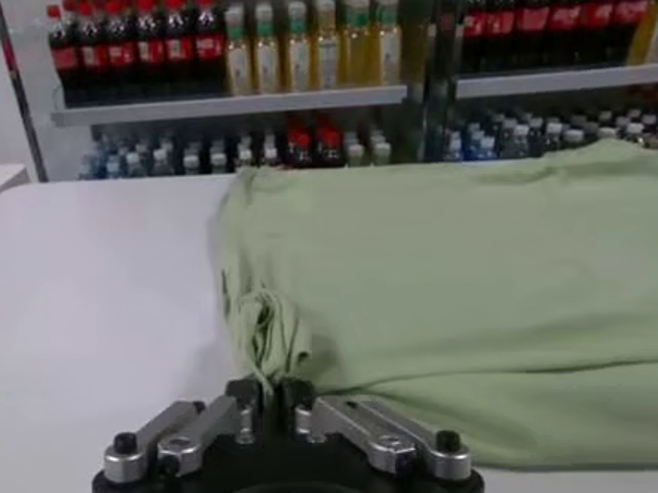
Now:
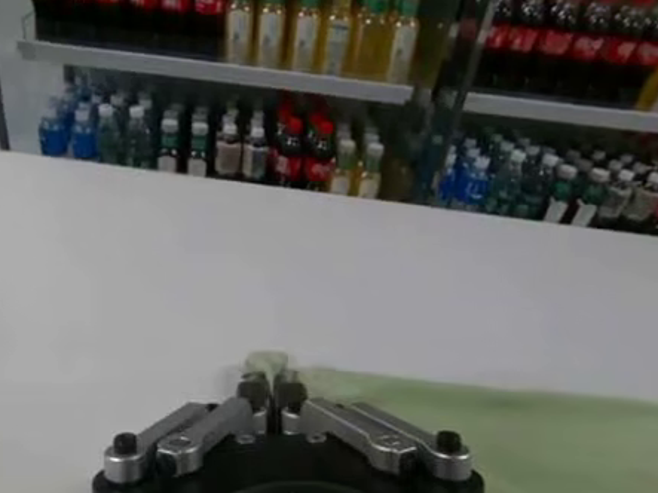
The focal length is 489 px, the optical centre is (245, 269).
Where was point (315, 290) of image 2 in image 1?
[314, 232]
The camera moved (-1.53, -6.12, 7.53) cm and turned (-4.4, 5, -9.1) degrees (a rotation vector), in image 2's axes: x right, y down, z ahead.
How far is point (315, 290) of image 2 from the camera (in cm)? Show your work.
In image 1: (314, 232)
Lens distortion: small
Without the rotation = (314, 232) rotated by (4.4, -5, 9.1) degrees = (279, 203)
Disparity in y = 203 - 290 = -87 px
Pixels from centre = 203 - 269 = -66 px
Depth = (focal length * move down - pixels from centre * move ahead) / disparity = (489 * (-6.12) - (-66) * 7.53) / (-87) = (-2992.68 - (-496.98)) / (-87) = -2495.7 / (-87) = 28.7 cm
